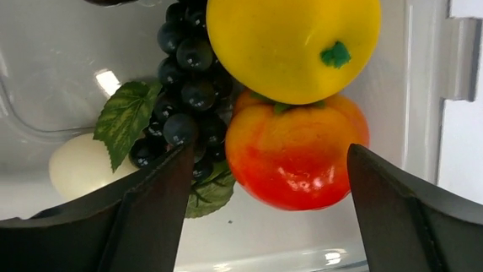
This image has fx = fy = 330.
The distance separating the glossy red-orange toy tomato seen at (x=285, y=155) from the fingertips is 0.014 m.
